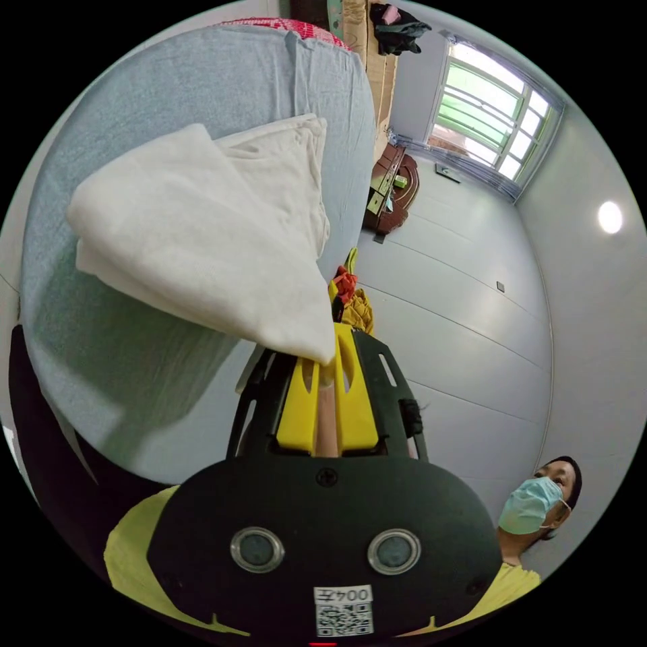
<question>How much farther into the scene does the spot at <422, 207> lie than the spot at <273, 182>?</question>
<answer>191 centimetres farther.</answer>
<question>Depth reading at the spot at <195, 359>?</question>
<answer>About 25 centimetres from the camera.</answer>
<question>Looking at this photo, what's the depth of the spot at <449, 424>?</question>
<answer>Roughly 133 centimetres.</answer>
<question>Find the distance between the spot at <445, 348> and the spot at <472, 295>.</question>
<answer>Straight line: 77 centimetres.</answer>
